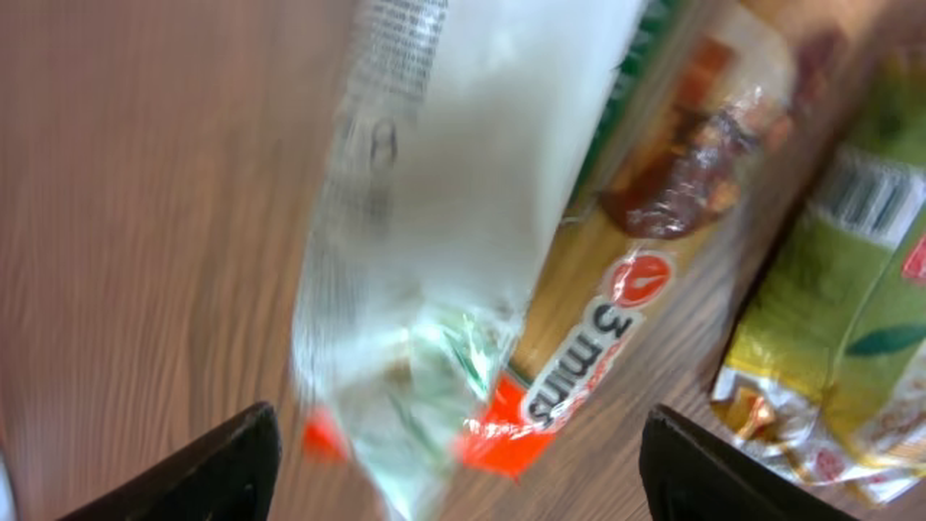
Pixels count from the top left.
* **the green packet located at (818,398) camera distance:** 152 millimeters.
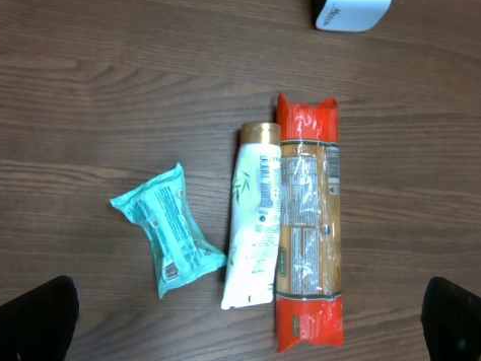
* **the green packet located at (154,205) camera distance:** 353 millimeters.
